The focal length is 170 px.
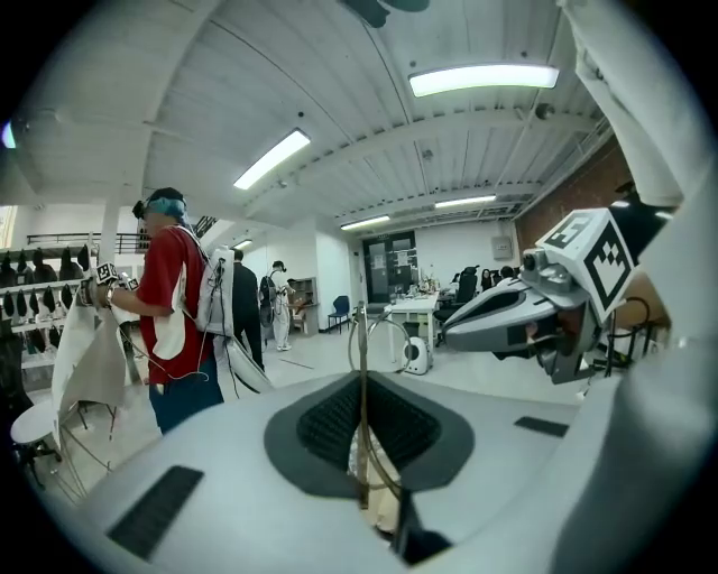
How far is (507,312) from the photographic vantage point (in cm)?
12.9

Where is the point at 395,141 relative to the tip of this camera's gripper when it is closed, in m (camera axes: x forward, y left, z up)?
(1.399, -0.426, 1.683)

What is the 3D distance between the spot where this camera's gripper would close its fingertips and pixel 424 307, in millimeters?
1933

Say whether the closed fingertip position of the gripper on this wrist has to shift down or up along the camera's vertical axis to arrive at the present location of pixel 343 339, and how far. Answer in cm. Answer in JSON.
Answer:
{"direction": "down", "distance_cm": 95.4}

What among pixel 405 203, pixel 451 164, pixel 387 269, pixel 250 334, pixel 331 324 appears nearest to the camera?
pixel 250 334

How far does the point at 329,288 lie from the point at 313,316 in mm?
758

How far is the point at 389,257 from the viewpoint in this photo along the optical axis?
178.31 inches

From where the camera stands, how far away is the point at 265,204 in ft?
8.604

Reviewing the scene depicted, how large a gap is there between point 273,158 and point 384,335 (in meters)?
3.214

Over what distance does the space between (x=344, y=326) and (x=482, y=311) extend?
4.023 m

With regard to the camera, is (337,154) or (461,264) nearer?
(337,154)

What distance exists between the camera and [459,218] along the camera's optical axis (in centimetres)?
382.4

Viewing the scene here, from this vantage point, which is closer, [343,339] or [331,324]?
[343,339]

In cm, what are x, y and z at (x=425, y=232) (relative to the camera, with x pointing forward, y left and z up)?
(440.3, -193.9, 154.4)

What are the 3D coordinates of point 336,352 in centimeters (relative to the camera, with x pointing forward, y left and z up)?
(261.0, 33.2, -105.5)

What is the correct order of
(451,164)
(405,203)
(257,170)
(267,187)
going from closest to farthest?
(257,170)
(451,164)
(267,187)
(405,203)

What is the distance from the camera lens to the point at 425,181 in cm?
263.4

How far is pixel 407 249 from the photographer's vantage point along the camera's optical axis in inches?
170.41

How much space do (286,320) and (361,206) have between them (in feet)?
9.600

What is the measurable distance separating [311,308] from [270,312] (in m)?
0.999

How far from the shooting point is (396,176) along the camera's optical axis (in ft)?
8.293

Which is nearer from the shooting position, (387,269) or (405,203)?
(405,203)

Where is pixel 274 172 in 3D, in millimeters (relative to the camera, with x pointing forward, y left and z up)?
(2084, 1228, 1732)

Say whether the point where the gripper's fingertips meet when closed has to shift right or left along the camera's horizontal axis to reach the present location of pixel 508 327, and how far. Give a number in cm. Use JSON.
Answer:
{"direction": "right", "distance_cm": 12.8}

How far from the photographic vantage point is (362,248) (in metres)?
4.846

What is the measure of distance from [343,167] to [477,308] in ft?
9.147

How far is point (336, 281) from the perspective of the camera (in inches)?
163.69
